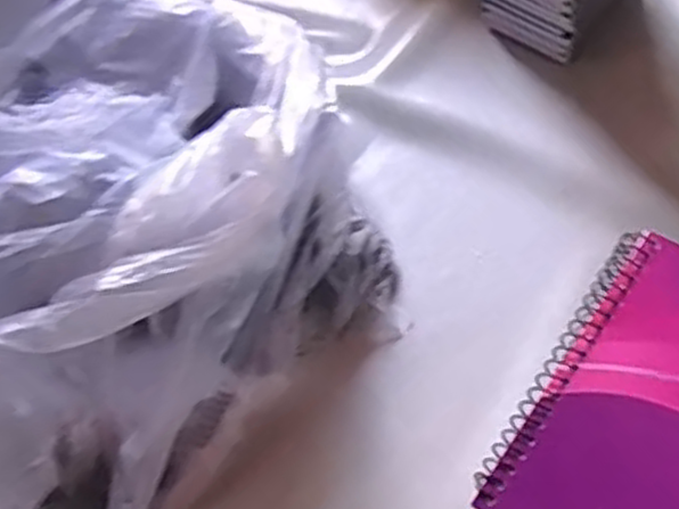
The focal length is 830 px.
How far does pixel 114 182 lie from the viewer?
0.537 meters

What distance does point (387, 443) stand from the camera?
58.7 centimetres

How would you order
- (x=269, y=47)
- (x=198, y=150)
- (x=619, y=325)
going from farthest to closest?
(x=269, y=47)
(x=198, y=150)
(x=619, y=325)

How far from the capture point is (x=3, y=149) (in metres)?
0.551

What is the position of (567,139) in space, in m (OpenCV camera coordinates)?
(0.194, -0.098, 0.685)

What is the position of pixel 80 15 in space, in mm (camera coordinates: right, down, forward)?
(-188, -177, 659)

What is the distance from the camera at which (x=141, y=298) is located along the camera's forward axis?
0.500 meters

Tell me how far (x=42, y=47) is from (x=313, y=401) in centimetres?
32.9

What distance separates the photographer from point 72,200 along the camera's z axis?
53.7 cm

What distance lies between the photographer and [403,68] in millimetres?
731

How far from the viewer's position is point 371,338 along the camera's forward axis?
2.001 ft

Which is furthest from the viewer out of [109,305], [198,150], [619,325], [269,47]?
[269,47]

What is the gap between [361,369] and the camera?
0.603m

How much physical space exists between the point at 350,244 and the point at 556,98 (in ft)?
0.785

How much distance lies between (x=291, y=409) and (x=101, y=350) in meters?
0.131

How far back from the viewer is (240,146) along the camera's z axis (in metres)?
0.528

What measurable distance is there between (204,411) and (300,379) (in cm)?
7.0

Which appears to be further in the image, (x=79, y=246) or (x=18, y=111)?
(x=18, y=111)

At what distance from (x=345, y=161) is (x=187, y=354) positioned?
23.3 cm

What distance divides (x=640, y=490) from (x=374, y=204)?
421 mm

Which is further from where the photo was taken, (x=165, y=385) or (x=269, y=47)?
(x=269, y=47)

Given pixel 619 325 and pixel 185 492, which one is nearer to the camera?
pixel 619 325

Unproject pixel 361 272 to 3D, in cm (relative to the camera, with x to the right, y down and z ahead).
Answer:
(1.8, 1.4, 61.7)
